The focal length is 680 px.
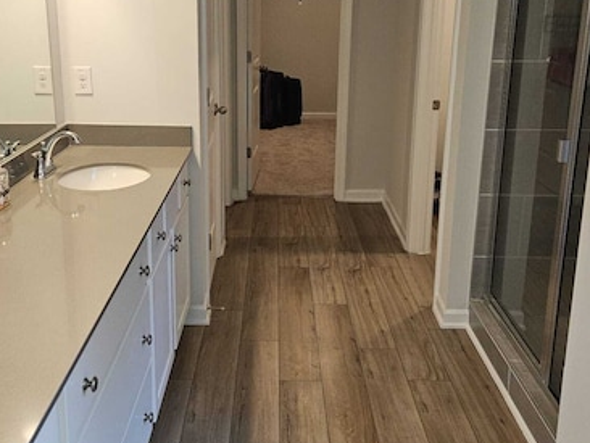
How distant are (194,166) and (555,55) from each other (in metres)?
1.56

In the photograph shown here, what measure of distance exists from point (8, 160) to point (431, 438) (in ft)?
5.90

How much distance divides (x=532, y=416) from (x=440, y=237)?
104 cm

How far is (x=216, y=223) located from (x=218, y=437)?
5.25 ft

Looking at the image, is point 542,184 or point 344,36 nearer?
point 542,184

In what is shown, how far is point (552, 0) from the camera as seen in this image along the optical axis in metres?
2.71

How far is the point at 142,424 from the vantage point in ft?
6.91

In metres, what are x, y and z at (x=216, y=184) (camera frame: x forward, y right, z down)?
(3.84, -0.44, -0.21)

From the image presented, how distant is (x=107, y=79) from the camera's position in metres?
2.89

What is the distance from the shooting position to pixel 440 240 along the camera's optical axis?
3.37 m

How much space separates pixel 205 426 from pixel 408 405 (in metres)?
0.79

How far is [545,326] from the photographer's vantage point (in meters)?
2.72

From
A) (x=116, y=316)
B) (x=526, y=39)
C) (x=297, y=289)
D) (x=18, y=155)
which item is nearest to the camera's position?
(x=116, y=316)

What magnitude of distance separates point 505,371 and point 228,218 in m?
2.43

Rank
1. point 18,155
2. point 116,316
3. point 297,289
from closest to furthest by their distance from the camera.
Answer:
point 116,316
point 18,155
point 297,289

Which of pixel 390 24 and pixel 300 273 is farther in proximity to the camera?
pixel 390 24

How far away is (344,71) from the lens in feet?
16.0

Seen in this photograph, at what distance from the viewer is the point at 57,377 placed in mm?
1255

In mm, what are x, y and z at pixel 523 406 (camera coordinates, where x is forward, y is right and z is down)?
(2623, 841, 683)

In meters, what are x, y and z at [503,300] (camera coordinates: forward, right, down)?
(3.18, 0.94, 0.35)

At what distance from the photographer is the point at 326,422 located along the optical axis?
258 centimetres

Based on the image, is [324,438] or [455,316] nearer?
[324,438]

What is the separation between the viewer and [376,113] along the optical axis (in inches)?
197
